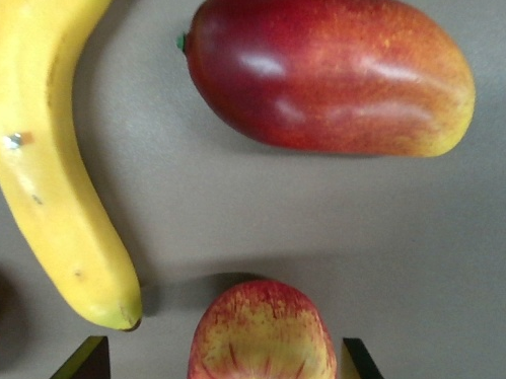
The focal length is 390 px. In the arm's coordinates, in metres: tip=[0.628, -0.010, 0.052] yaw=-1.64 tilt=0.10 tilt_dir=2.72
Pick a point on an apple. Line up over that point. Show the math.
Apple: at (262, 364)
Going straight down, the gripper lands at: (225, 359)
Error right in the picture: about 0.016 m
Error up in the picture: about 0.002 m
Picture right, in the arm's axes = (cos(yaw), sin(yaw)) = (cos(-1.64), sin(-1.64)) = (-0.069, -0.998)
Picture up, in the arm's axes = (-sin(yaw), cos(yaw)) = (0.998, -0.069)
Move = error right * picture right + error up * picture up = 0.016 * (-0.069, -0.998) + 0.002 * (0.998, -0.069) = (0.001, -0.016) m
Goal = tip + move = (0.628, -0.010) + (0.001, -0.016) = (0.629, -0.026) m
Distance to move = sqrt(0.001^2 + (-0.016)^2) = 0.016 m
Already lined up (within 0.02 m)? 0.016 < 0.02, so yes
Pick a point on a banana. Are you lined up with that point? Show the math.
Banana: at (49, 146)
Going straight down, the gripper lands at: (225, 359)
Error right in the picture: about -0.077 m
Error up in the picture: about 0.090 m
Picture right, in the arm's axes = (cos(yaw), sin(yaw)) = (cos(-1.64), sin(-1.64)) = (-0.069, -0.998)
Picture up, in the arm's axes = (-sin(yaw), cos(yaw)) = (0.998, -0.069)
Move = error right * picture right + error up * picture up = -0.077 * (-0.069, -0.998) + 0.090 * (0.998, -0.069) = (0.095, 0.071) m
Goal = tip + move = (0.628, -0.010) + (0.095, 0.071) = (0.723, 0.061) m
Distance to move = sqrt(0.095^2 + 0.071^2) = 0.119 m
Lined up (within 0.02 m)? 0.119 >= 0.02, so no
